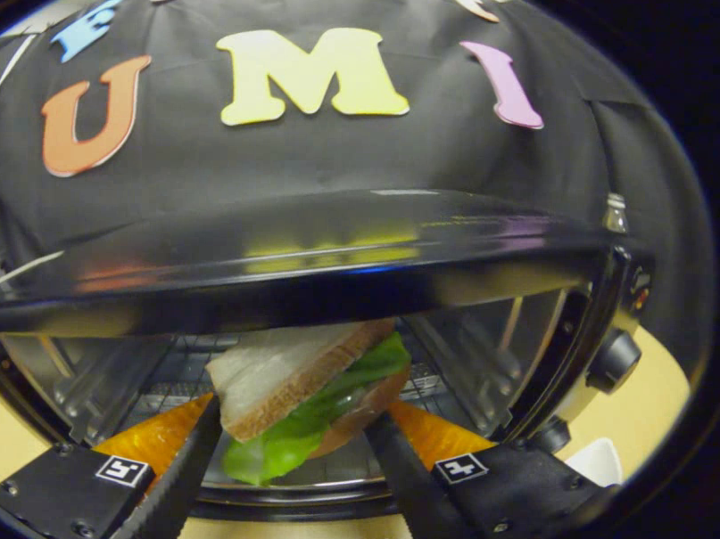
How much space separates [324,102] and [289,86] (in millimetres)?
73

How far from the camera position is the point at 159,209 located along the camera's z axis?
40.3 cm

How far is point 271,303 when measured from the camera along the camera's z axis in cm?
6.8

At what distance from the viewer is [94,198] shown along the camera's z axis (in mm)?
338

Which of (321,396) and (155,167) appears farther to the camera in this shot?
(155,167)

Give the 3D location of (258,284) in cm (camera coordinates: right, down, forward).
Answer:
(-2.4, 0.4, 6.6)

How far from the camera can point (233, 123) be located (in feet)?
1.344

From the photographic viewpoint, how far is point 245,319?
0.226 feet

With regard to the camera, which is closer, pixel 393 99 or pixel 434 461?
pixel 434 461

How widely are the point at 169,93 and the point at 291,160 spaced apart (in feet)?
0.949

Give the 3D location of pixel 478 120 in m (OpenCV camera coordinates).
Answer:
(0.288, -0.368, 0.517)

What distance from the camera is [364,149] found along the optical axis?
491 millimetres

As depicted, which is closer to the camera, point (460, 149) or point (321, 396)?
point (321, 396)

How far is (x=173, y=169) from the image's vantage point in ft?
1.294

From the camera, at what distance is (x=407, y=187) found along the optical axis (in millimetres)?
529

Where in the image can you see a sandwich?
(307, 388)

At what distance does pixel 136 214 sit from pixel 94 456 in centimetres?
50.2

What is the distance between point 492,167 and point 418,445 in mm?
633
